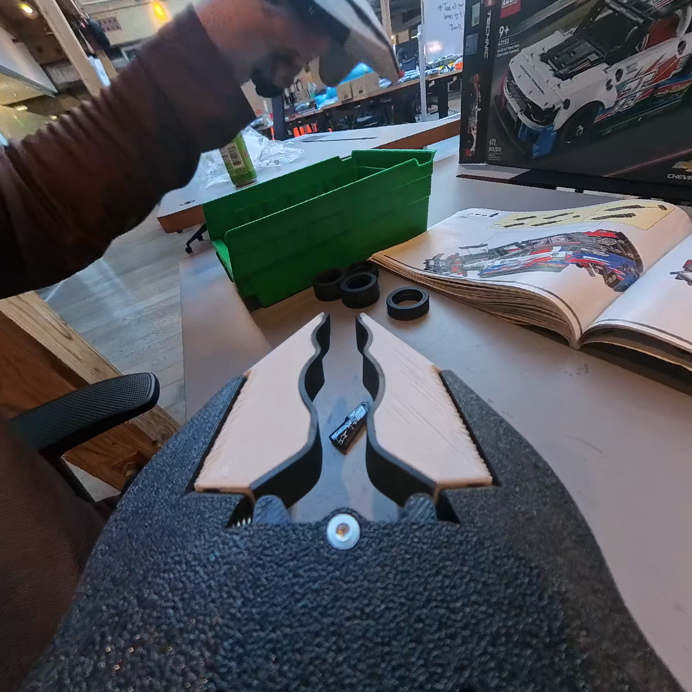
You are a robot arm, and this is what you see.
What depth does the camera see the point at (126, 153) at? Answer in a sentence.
From the lens, the point at (126, 153) is about 292 mm away.
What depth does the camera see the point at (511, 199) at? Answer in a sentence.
From the lens, the point at (511, 199) is about 457 mm away.
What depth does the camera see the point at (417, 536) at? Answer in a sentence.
From the lens, the point at (417, 536) is about 51 mm away.
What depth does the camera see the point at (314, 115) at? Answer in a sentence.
From the lens, the point at (314, 115) is about 3786 mm away.
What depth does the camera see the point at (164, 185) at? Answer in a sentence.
From the lens, the point at (164, 185) is about 328 mm away.
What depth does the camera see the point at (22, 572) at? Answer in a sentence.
From the lens, the point at (22, 572) is about 188 mm away.
